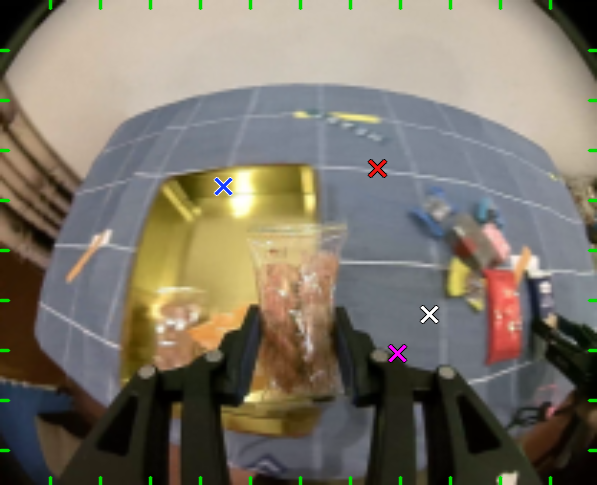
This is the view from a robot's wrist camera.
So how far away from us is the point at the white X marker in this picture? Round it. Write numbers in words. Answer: nineteen centimetres
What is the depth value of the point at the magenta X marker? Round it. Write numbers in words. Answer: eighteen centimetres
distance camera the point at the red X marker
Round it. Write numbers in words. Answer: twenty-seven centimetres
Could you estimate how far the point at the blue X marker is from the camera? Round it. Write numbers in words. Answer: twenty-five centimetres
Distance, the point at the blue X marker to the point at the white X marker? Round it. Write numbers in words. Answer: twenty-six centimetres
